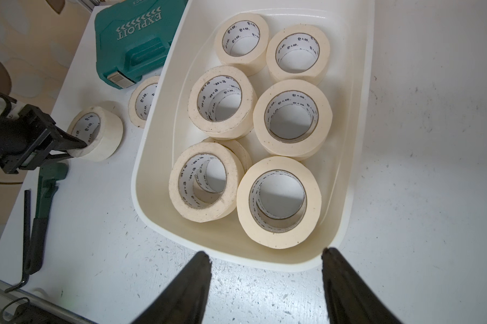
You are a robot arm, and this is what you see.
Question: Determine if the white storage box @ [344, 19] sits right or left of the tape roll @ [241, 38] in the picture.
A. left
B. right
Answer: B

Question: The gripper should line up with the white storage box @ [344, 19]. Does that mean moving down or up in the image?
A. up
B. down
Answer: A

